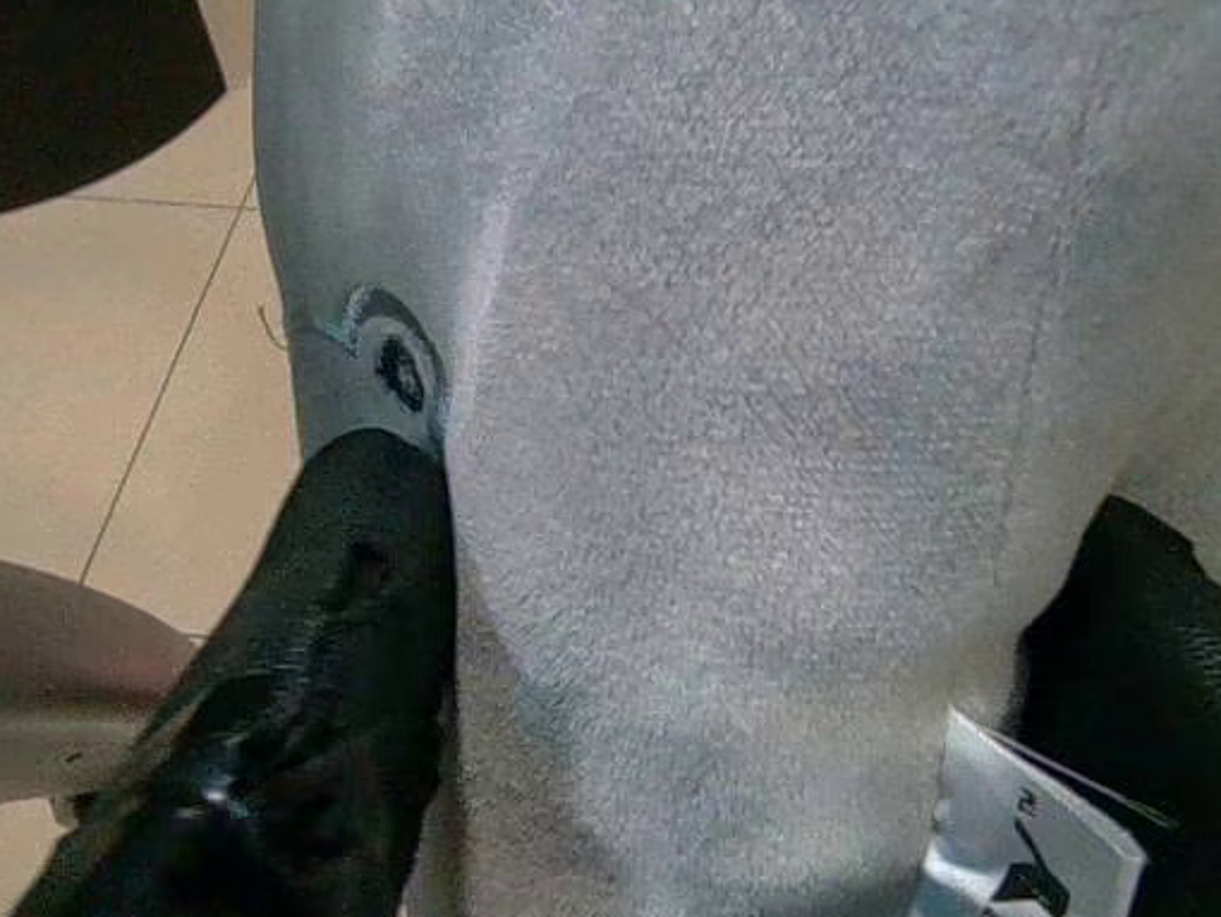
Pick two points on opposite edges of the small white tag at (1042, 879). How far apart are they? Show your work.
Real size ≈ 1.5 cm
Edge pixels: (927, 850), (1134, 902)
Apparent size = sqrt((1134 - 927)^2 + (902 - 850)^2) = 213 px
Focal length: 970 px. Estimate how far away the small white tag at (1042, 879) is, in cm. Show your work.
Depth = focal length * real size / apparent size = 970 * 1.5 / 213 = 6.8 cm
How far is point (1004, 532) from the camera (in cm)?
6.7
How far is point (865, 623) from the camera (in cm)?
6.8
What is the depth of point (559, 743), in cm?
7.4
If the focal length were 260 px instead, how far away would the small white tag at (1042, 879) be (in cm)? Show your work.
Depth = focal length * real size / apparent size = 260 * 1.5 / 213 = 1.8 cm
